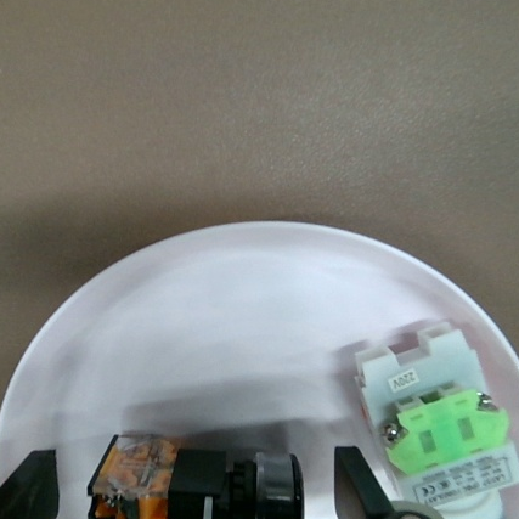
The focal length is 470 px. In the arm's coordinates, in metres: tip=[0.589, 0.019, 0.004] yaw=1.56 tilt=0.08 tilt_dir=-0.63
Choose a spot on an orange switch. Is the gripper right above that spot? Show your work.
Orange switch: pixel (187, 507)
Where the gripper would land: (195, 456)
Error right in the picture ≈ 0.000 m
Error up in the picture ≈ -0.003 m
Picture right, in the arm's axes = (cos(yaw), sin(yaw)) = (cos(1.56), sin(1.56)) = (0.011, 1.000)
Picture up, in the arm's axes = (-sin(yaw), cos(yaw)) = (-1.000, 0.011)
Move = error right × picture right + error up × picture up = 0.000 × (0.011, 1.000) + (-0.003) × (-1.000, 0.011) = (0.003, 0.000) m
New position = tip + move = (0.589, 0.019) + (0.003, 0.000) = (0.592, 0.019) m
Length of the move = √(0.003² + 0.000²) = 0.003 m
Lined up (within 0.02 m)? 0.003 < 0.02, so yes
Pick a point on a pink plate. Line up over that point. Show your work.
Pink plate: pixel (236, 295)
Where the gripper would land: (195, 456)
Error right in the picture ≈ 0.014 m
Error up in the picture ≈ 0.056 m
Picture right, in the arm's axes = (cos(yaw), sin(yaw)) = (cos(1.56), sin(1.56)) = (0.011, 1.000)
Picture up, in the arm's axes = (-sin(yaw), cos(yaw)) = (-1.000, 0.011)
Move = error right × picture right + error up × picture up = 0.014 × (0.011, 1.000) + 0.056 × (-1.000, 0.011) = (-0.056, 0.015) m
New position = tip + move = (0.589, 0.019) + (-0.056, 0.015) = (0.533, 0.034) m
Length of the move = √((-0.056)² + 0.015²) = 0.058 m
Lined up before the move (within 0.02 m)? 0.058 ≥ 0.02, so no
